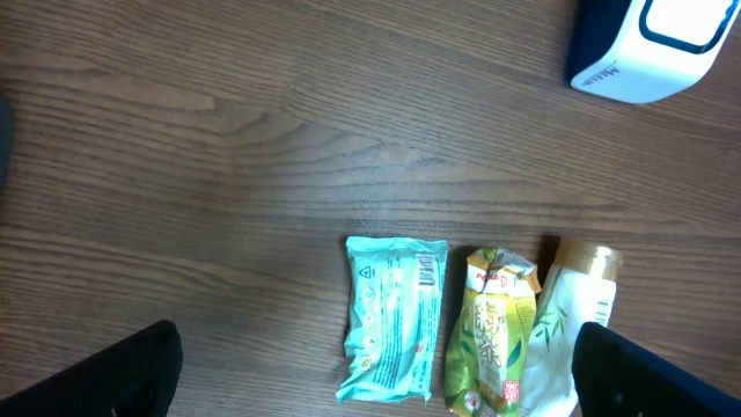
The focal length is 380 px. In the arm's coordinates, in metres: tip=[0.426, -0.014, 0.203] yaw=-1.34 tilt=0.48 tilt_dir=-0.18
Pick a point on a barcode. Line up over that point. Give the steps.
Barcode: at (425, 261)
Spot straight below the gripper: (317, 248)
Error right in the picture ~ 0.082 m
Error up in the picture ~ -0.009 m
Picture right, in the arm's axes = (cos(yaw), sin(yaw)) = (cos(-1.34), sin(-1.34)) = (0.229, -0.973)
Picture up, in the arm's axes = (-sin(yaw), cos(yaw)) = (0.973, 0.229)
Move = error right * picture right + error up * picture up = 0.082 * (0.229, -0.973) + (-0.009) * (0.973, 0.229) = (0.010, -0.082) m
Goal = tip + move = (0.426, -0.014) + (0.010, -0.082) = (0.436, -0.096) m
Distance to move = sqrt(0.010**2 + (-0.082)**2) = 0.083 m
Lined up before moving (within 0.02 m)? 0.083 >= 0.02, so no
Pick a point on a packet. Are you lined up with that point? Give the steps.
Packet: at (397, 264)
Spot straight below the gripper: (317, 248)
Error right in the picture ~ 0.059 m
Error up in the picture ~ -0.011 m
Picture right, in the arm's axes = (cos(yaw), sin(yaw)) = (cos(-1.34), sin(-1.34)) = (0.229, -0.973)
Picture up, in the arm's axes = (-sin(yaw), cos(yaw)) = (0.973, 0.229)
Move = error right * picture right + error up * picture up = 0.059 * (0.229, -0.973) + (-0.011) * (0.973, 0.229) = (0.003, -0.060) m
Goal = tip + move = (0.426, -0.014) + (0.003, -0.060) = (0.429, -0.074) m
Distance to move = sqrt(0.003**2 + (-0.060)**2) = 0.060 m
Lined up (within 0.02 m)? 0.060 >= 0.02, so no
